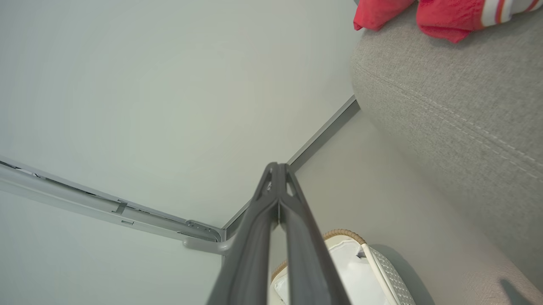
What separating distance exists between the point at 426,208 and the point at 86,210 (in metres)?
0.938

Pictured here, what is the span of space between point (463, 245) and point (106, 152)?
93.1cm

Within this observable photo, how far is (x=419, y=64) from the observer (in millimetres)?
213

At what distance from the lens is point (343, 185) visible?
0.641 metres

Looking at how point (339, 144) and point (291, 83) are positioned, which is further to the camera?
point (339, 144)

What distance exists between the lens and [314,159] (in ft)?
2.643

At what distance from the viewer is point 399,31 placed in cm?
24.6

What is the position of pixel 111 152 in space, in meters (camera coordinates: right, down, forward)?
(-0.504, 0.002, 0.648)

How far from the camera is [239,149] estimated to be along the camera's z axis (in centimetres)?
73.1

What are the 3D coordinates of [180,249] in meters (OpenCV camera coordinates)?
(-0.327, 0.353, 0.746)

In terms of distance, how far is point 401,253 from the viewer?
0.439 m

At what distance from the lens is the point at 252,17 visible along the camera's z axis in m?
0.514

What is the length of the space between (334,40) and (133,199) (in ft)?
2.874

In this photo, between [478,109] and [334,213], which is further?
[334,213]

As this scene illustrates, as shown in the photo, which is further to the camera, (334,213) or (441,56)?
(334,213)

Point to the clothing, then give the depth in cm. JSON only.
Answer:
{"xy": [428, 12], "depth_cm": 17.5}

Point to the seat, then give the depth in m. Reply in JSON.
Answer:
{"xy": [449, 101], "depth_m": 0.180}

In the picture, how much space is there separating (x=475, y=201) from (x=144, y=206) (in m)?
0.935

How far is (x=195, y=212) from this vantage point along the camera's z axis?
0.870m
